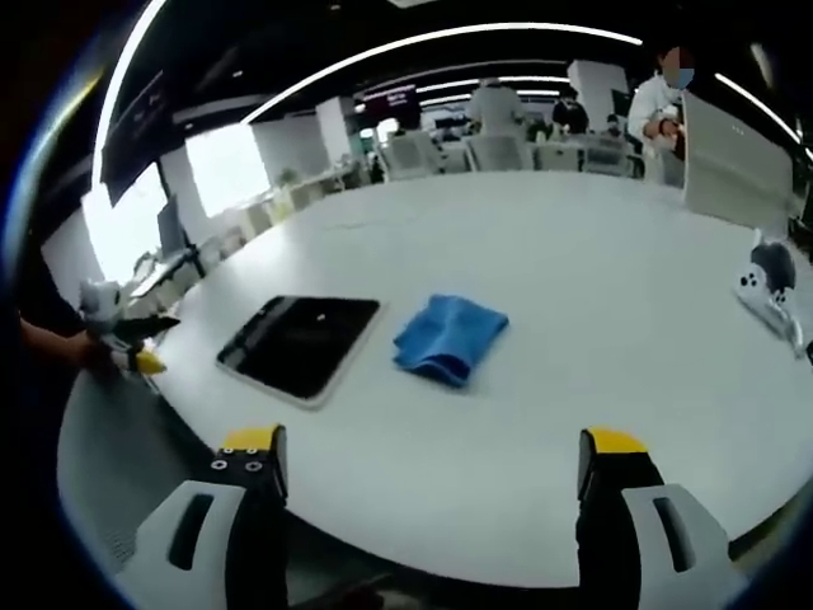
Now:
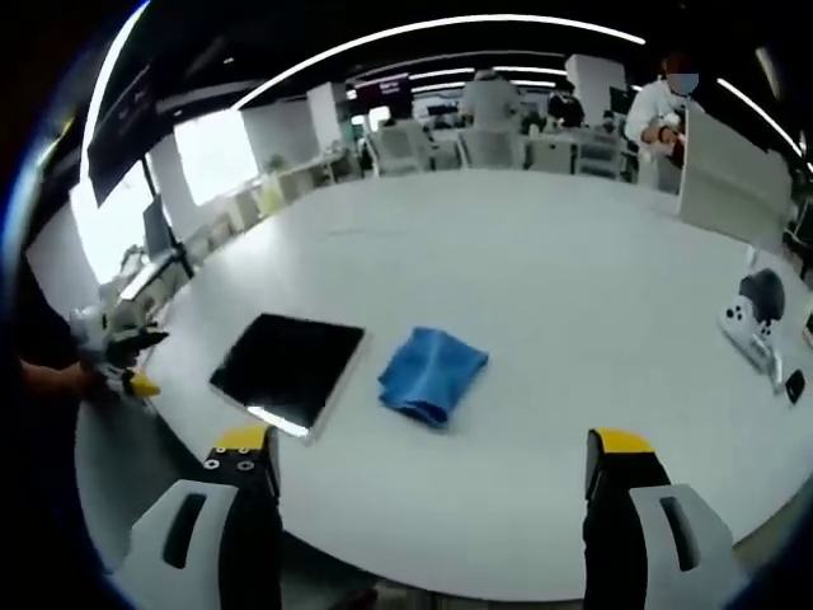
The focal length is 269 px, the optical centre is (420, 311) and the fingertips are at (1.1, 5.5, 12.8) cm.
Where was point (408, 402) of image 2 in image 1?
[427, 358]
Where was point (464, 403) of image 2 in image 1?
[484, 365]
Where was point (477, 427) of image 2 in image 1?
[497, 389]
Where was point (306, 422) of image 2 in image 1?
[316, 386]
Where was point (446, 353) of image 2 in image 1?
[464, 315]
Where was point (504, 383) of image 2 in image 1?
[524, 346]
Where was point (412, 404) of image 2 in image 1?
[431, 360]
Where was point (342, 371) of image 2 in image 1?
[355, 340]
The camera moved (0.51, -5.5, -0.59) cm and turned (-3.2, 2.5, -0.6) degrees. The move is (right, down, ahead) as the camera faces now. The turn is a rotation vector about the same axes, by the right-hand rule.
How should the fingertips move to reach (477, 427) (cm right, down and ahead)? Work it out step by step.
Match in image 1: (497, 389)
Lens distortion: too large to triangulate
Depth ≈ 22.5 cm
Right of the camera ≈ 5.1 cm
Down from the camera ≈ 10.6 cm
Offset = (right, down, depth) - fingertips = (5.1, 10.6, 22.5) - (1.1, 5.5, 12.8) = (4.0, 5.1, 9.7) cm
Is that point where the fingertips would close? no
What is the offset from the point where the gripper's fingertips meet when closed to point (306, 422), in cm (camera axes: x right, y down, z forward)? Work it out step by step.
Match in image 1: (316, 386)
Lens distortion: too large to triangulate
Depth ≈ 24.4 cm
Right of the camera ≈ -11.9 cm
Down from the camera ≈ 11.6 cm
Offset = (right, down, depth) - fingertips = (-11.9, 11.6, 24.4) - (1.1, 5.5, 12.8) = (-13.0, 6.1, 11.6) cm
Is that point where the fingertips would close? no
